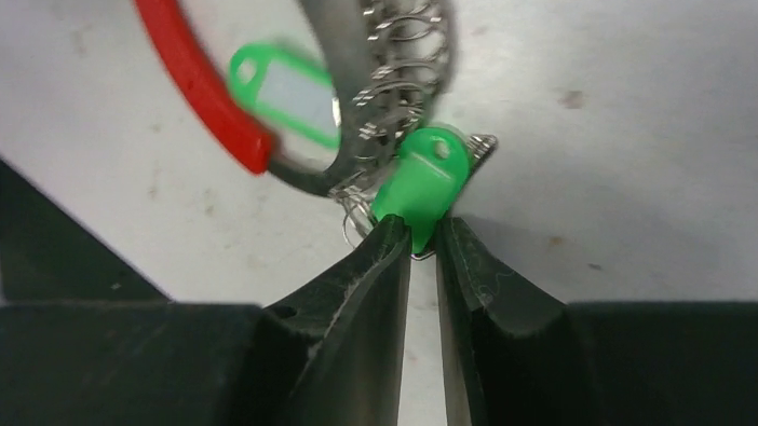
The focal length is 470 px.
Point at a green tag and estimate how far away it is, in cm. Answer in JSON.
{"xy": [417, 194], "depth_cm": 14.3}
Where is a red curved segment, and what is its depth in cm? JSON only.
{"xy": [233, 126], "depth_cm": 16.8}
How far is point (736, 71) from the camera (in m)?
0.103
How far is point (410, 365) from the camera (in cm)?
18.1
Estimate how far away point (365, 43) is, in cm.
13.5
